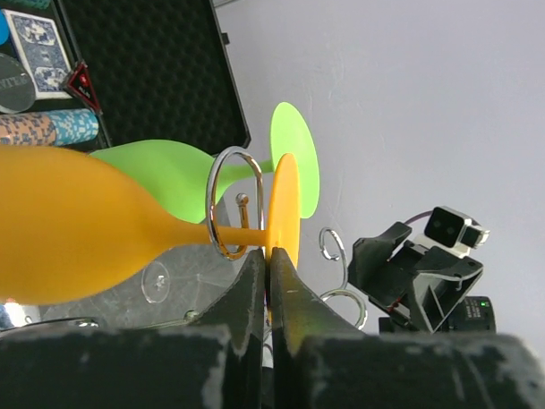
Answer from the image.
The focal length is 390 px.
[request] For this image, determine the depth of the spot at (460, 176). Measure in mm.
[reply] From the viewpoint of this photo, the spot at (460, 176) is 789 mm away.
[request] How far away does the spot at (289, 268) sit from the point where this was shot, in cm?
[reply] The spot at (289, 268) appears at a camera distance of 11.4 cm.
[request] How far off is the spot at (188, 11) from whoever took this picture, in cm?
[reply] Measured from the camera, the spot at (188, 11) is 56.3 cm away.
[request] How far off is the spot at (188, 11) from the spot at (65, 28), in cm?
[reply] The spot at (65, 28) and the spot at (188, 11) sit about 17.5 cm from each other.
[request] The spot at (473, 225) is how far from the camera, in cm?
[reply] From the viewpoint of this photo, the spot at (473, 225) is 46.2 cm away.
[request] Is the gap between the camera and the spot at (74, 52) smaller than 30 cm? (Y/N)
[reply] N
